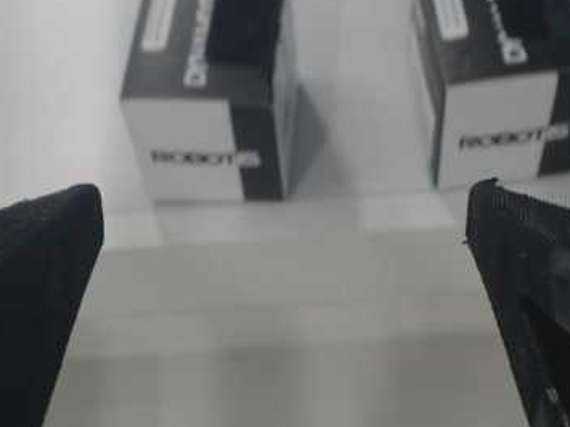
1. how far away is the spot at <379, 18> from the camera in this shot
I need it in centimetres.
40.3 cm.
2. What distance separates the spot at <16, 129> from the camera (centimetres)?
38.4 cm.
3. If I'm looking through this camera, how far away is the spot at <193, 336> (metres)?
0.401 m.
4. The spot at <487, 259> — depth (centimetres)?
15.3 cm.
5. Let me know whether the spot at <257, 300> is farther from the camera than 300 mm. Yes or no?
Yes.
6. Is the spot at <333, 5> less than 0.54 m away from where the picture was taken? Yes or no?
Yes.
